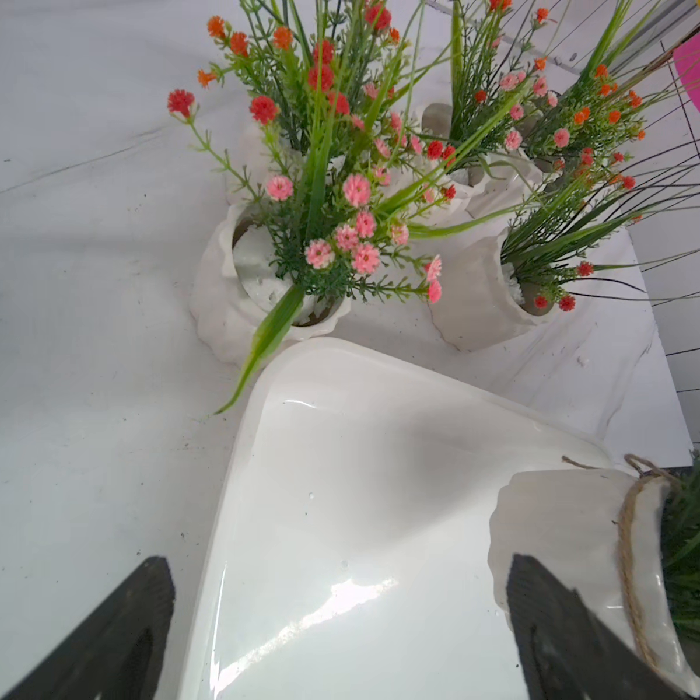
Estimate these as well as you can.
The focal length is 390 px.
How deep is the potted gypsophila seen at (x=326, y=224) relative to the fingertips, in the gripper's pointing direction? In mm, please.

112 mm

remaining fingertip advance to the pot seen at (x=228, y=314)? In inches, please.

5.4 in

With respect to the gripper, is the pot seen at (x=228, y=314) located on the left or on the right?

left

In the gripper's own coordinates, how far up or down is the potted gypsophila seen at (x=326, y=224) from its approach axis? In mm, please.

up: 57 mm

